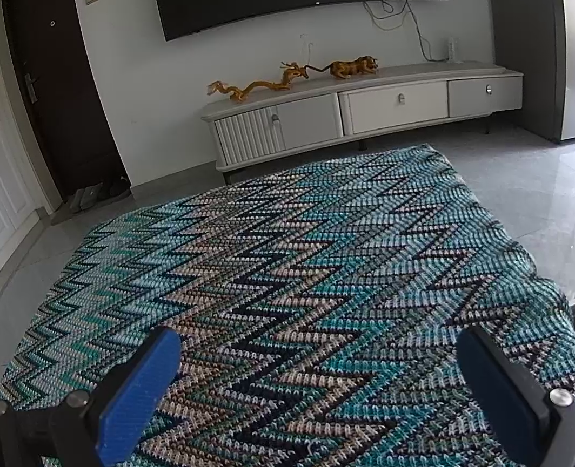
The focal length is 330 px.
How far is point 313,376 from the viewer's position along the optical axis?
0.220 meters

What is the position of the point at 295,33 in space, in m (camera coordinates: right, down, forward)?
(0.019, -1.030, 1.493)

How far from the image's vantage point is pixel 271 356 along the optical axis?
9.62 inches

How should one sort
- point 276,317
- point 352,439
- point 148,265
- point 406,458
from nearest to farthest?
point 406,458 → point 352,439 → point 276,317 → point 148,265

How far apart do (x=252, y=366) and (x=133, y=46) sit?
176.9 centimetres

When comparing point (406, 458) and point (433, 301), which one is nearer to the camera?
point (406, 458)

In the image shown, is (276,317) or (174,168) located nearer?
(276,317)

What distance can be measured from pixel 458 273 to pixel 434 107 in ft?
5.132

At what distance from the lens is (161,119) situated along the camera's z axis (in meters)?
1.647

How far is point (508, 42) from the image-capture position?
4.799 feet

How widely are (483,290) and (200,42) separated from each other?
169.7 centimetres

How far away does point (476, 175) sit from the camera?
128.9 centimetres

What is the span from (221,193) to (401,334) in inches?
13.68

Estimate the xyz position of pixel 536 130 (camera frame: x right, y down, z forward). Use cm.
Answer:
(147.7, -62.6, 150.8)

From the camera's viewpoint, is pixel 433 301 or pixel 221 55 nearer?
pixel 433 301

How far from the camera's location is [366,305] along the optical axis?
0.264m

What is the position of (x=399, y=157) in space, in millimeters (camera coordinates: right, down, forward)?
(164, -112, 460)

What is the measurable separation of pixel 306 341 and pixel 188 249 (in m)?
0.208

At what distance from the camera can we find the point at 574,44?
1029mm

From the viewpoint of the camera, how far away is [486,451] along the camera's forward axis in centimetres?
13.8

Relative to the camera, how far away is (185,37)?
1421mm

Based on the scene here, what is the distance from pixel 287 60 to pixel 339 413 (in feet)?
5.614

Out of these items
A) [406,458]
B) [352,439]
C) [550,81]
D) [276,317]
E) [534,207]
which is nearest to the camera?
[406,458]
